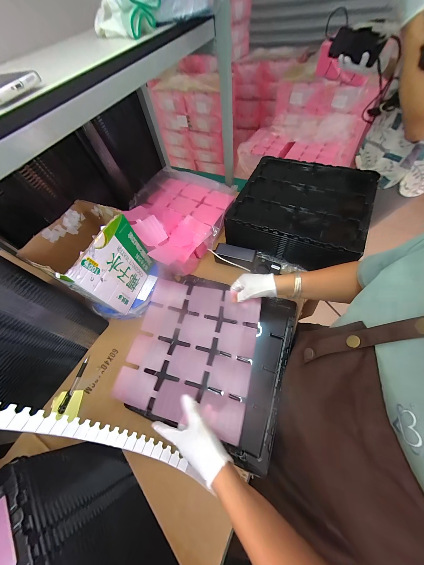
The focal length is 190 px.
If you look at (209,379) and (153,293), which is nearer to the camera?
(209,379)

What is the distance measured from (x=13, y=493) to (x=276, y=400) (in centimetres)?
42.2

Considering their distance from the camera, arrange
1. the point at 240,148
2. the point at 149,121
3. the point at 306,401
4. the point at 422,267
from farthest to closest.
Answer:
the point at 240,148
the point at 149,121
the point at 306,401
the point at 422,267

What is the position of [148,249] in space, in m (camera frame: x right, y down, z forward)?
(-0.173, -0.089, 0.527)

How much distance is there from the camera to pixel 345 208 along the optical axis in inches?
21.94

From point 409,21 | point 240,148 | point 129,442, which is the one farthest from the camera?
point 240,148

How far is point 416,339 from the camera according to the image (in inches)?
7.70

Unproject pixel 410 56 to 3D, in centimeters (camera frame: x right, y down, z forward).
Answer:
(54.1, -61.7, 53.0)

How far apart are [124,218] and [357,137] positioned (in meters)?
1.859

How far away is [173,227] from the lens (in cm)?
62.8

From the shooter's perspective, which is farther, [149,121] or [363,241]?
[149,121]

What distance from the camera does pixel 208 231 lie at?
2.025ft

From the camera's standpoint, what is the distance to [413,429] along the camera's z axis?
18.2 centimetres

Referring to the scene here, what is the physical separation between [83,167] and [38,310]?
1.503 feet

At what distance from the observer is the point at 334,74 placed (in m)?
1.387

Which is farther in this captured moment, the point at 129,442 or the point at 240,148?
the point at 240,148

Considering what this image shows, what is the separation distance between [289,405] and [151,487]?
35.4 centimetres

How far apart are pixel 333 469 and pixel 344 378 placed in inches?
3.81

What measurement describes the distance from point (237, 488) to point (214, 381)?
18.0 cm

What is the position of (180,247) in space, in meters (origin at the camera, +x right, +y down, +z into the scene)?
(-0.094, -0.103, 0.574)

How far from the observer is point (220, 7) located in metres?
0.439

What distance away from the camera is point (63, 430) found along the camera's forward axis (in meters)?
0.333

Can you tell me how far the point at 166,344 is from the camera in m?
0.505
